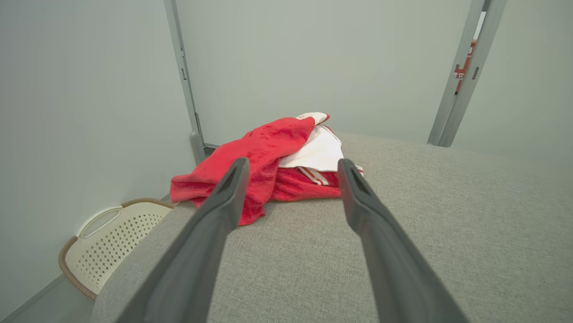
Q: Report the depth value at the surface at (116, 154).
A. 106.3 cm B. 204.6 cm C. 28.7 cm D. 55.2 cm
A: D.
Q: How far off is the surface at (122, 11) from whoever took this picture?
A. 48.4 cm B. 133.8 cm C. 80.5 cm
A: A.
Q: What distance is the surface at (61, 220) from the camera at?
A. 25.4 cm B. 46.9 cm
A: B.
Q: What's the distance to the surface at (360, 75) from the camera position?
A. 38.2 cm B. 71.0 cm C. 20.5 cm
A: B.
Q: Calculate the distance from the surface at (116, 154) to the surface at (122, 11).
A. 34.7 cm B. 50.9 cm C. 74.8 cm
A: A.
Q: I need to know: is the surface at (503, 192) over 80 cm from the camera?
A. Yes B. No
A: B.
